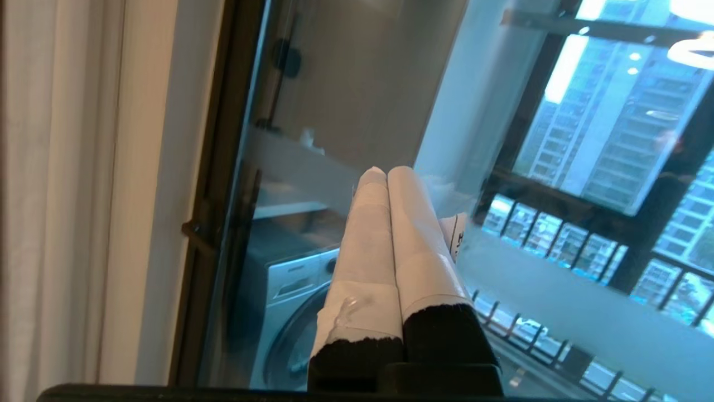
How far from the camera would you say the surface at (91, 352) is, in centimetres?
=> Around 97.5 centimeters.
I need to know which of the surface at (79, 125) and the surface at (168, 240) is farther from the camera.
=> The surface at (168, 240).
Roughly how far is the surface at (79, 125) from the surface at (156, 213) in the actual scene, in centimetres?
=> Around 21.5 centimeters.
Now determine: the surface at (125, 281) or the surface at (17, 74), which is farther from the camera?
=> The surface at (125, 281).
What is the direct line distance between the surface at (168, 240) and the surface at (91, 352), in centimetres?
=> Around 49.3 centimeters.
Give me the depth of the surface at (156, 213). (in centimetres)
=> Around 73.7 centimeters.
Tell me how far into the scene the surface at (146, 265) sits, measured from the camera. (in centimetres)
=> Around 76.9 centimeters.
